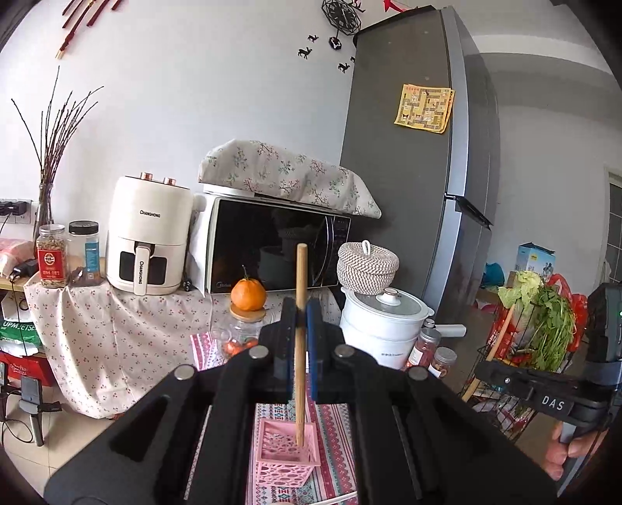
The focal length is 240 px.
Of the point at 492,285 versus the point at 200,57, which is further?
the point at 492,285

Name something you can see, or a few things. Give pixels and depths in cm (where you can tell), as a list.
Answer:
- pink perforated basket (286, 458)
- wooden chopstick (300, 373)
- fridge (408, 175): 78.6 cm

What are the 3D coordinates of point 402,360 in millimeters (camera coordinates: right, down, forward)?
(261, 295, 517)

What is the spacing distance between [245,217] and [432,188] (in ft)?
2.017

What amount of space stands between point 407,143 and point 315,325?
897 millimetres

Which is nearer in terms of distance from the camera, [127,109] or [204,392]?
[204,392]

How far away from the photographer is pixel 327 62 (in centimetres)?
94.5

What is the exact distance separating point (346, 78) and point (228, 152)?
954mm

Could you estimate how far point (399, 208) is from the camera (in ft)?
2.690

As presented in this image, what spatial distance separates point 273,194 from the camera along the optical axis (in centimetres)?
57.5

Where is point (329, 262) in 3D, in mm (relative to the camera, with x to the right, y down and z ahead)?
(93, 56, 764)

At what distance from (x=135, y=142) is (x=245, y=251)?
548 mm

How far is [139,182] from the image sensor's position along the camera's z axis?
18.15 inches

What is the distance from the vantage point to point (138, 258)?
43.9 centimetres

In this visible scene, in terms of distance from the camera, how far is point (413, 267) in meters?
0.768

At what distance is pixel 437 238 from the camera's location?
2.298 ft

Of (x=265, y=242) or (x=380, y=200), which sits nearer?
(x=265, y=242)

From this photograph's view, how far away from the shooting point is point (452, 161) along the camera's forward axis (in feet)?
2.115
